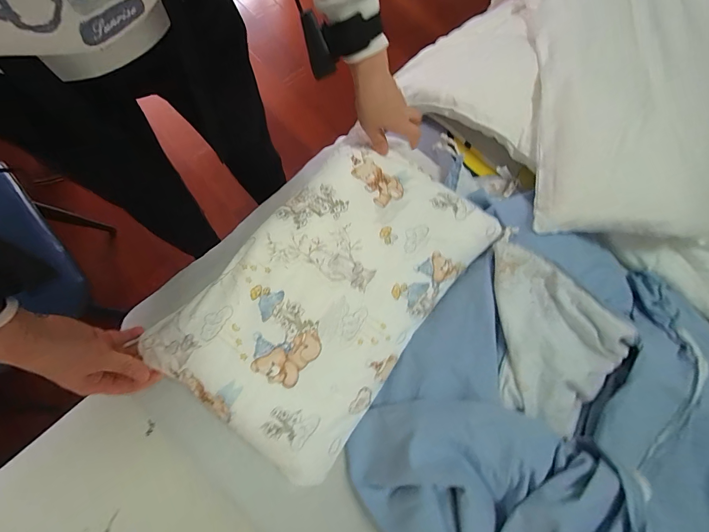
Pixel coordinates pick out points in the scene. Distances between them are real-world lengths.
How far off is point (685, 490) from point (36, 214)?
3.939 ft

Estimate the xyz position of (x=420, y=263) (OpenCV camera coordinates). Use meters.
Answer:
(0.094, -0.003, 0.470)

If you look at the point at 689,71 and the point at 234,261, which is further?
the point at 689,71

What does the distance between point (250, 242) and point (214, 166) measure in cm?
83.7

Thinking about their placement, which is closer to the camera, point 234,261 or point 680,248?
point 234,261

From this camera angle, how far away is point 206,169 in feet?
3.76

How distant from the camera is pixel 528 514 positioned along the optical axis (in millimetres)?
363

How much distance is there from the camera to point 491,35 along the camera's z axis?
0.68m

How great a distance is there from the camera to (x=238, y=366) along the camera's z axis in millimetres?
399

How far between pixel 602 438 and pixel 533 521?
15.1cm

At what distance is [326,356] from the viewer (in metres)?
0.42

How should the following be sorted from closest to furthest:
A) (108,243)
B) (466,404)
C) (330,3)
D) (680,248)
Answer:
(330,3), (466,404), (680,248), (108,243)

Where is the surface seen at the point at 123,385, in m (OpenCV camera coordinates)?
(-0.271, 0.140, 0.387)

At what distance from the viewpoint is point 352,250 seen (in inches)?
18.15

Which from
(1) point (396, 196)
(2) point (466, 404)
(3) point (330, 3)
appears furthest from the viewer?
(1) point (396, 196)

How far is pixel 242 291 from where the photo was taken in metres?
0.42

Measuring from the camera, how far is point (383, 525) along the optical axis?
1.291ft

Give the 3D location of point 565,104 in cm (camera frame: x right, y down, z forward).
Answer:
(32.2, -24.8, 50.4)

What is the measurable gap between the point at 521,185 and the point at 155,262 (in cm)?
107.6

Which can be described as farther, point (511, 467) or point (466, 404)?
point (466, 404)

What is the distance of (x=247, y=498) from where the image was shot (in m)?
0.46

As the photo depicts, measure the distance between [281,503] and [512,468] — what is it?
0.990 ft

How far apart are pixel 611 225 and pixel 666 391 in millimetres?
235
